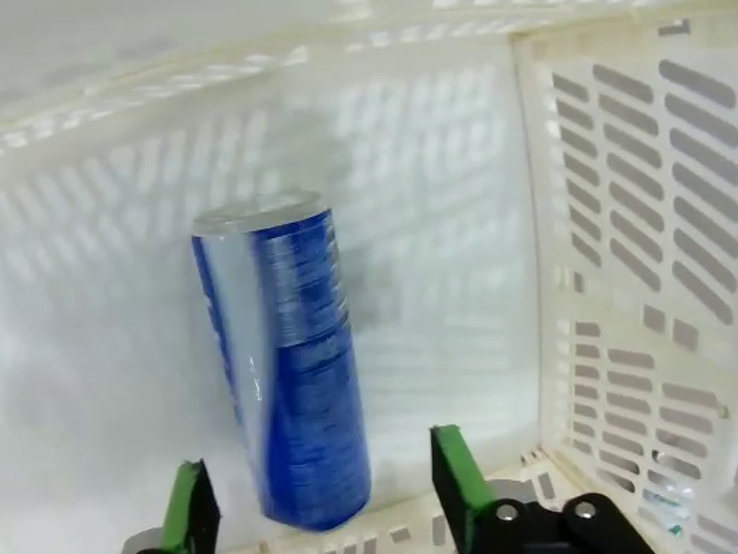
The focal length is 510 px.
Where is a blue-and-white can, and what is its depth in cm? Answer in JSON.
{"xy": [265, 251], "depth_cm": 16.5}
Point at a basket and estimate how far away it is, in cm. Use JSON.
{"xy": [521, 126], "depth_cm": 21.4}
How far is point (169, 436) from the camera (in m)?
0.24
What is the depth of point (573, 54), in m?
0.17
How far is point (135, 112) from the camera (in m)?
0.19
